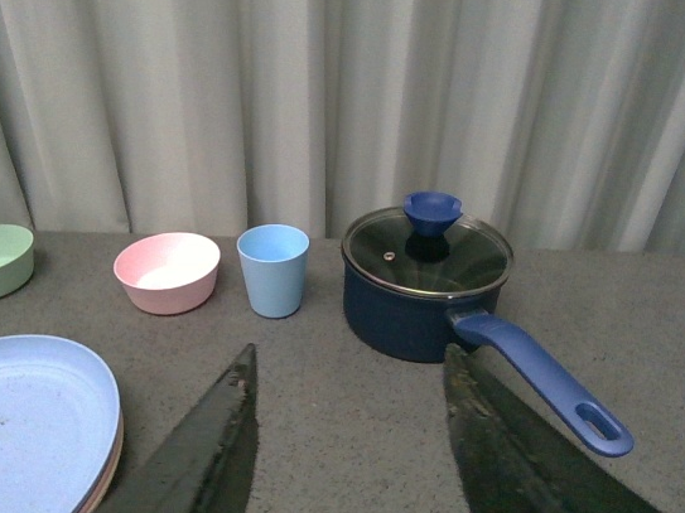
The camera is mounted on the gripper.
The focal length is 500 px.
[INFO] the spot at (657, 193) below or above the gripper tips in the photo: above
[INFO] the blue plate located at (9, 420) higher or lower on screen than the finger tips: lower
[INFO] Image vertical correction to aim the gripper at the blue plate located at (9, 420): down
